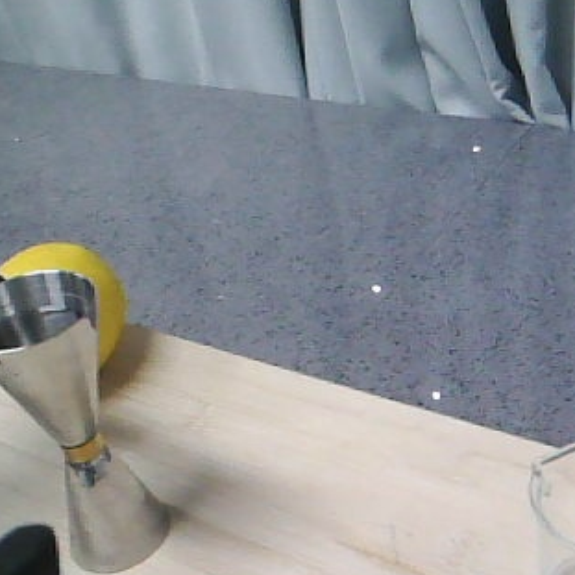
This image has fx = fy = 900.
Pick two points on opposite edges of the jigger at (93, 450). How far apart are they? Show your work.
Actual size ≈ 12.2 cm
Opposite edges: (8, 280), (146, 556)
Apparent size = √((146 − 8)² + (556 − 280)²) = 309 px
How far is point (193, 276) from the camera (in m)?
0.56
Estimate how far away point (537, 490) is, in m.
0.29
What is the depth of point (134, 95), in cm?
81.5
